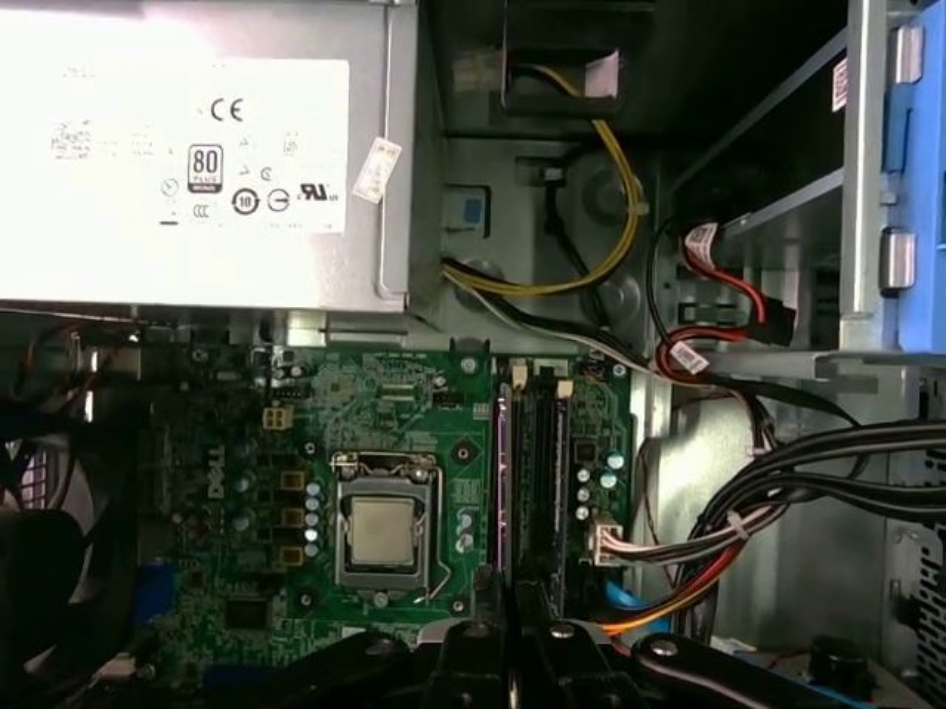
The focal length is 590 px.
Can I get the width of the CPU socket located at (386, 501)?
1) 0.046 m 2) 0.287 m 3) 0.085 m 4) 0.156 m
1)

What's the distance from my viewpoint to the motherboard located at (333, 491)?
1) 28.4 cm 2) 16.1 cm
1)

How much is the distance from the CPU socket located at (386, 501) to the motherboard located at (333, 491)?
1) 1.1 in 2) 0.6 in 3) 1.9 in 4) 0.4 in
1)

